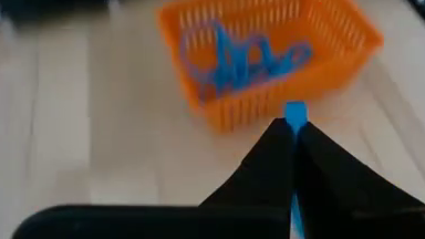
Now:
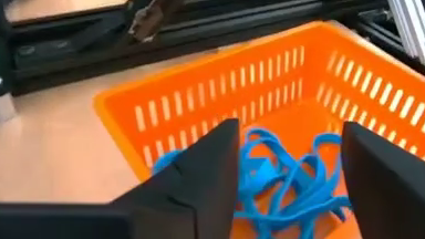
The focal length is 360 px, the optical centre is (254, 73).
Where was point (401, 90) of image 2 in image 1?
[354, 24]
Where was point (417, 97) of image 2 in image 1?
[361, 31]
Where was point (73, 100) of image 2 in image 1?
[154, 3]
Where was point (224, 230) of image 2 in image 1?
on the gripper
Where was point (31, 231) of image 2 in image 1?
on the gripper
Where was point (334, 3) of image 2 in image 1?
out of view
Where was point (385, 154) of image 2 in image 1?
on the gripper
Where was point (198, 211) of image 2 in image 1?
on the gripper
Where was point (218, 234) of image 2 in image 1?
on the gripper
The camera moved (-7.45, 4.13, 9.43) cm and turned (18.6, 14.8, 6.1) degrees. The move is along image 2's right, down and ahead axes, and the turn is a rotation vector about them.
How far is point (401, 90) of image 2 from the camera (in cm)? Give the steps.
Same point in image 1: (354, 24)
Lens distortion: small
Corrected for the turn = (354, 24) rotated by (-18.6, -14.8, -6.1) degrees = (259, 137)
Disparity in x = 259 - 401 = -142 px
Pixels from centre = 259 - 254 = 5 px
Depth = (focal length * move right - pixels from centre * move ahead) / disparity = (360 * (-7.45) - 5 * 9.43) / (-142) = (-2682 - 47.15) / (-142) = -2729.15 / (-142) = 19.2 cm
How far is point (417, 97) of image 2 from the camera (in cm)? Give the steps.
Same point in image 1: (361, 31)
Lens distortion: small
Corrected for the turn = (361, 31) rotated by (-18.6, -14.8, -6.1) degrees = (266, 143)
Disparity in x = 266 - 417 = -151 px
Pixels from centre = 266 - 254 = 12 px
Depth = (focal length * move right - pixels from centre * move ahead) / disparity = (360 * (-7.45) - 12 * 9.43) / (-151) = (-2682 - 113.16) / (-151) = -2795.16 / (-151) = 18.5 cm
